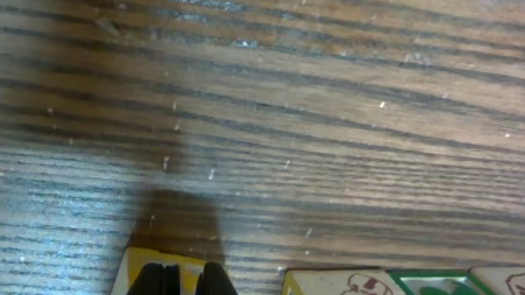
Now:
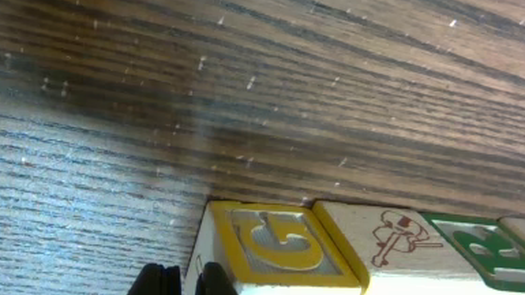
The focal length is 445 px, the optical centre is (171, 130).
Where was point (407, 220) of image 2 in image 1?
[373, 281]
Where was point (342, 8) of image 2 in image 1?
[281, 104]
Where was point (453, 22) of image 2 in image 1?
[382, 103]
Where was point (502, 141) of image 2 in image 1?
[455, 198]
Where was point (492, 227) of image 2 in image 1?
[462, 278]
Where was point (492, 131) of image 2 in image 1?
[444, 191]
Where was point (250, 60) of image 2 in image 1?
[207, 156]
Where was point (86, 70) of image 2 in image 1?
[68, 179]
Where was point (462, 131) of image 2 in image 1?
[415, 194]
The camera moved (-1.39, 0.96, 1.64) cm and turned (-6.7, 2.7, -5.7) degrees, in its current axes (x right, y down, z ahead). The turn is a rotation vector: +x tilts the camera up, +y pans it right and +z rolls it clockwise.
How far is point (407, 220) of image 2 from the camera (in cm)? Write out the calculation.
In image 1: (373, 281)
Lens distortion: small
Without the rotation = (373, 281) rotated by (6.7, -2.7, 5.7) degrees = (329, 240)
Disparity in x = 329 − 407 = -78 px
Pixels from centre = 329 − 171 = 158 px
Depth = (focal length × move right − pixels from centre × move ahead) / disparity = (445 × (-1.39) − 158 × 1.64) / (-78) = (-618.55 − 259.12) / (-78) = -877.67 / (-78) = 11.3 cm
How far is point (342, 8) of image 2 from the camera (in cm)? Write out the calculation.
In image 1: (281, 104)
Lens distortion: small
Without the rotation = (281, 104) rotated by (6.7, -2.7, 5.7) degrees = (265, 62)
Disparity in x = 265 − 342 = -77 px
Pixels from centre = 265 − 171 = 94 px
Depth = (focal length × move right − pixels from centre × move ahead) / disparity = (445 × (-1.39) − 94 × 1.64) / (-77) = (-618.55 − 154.16) / (-77) = -772.71 / (-77) = 10.0 cm
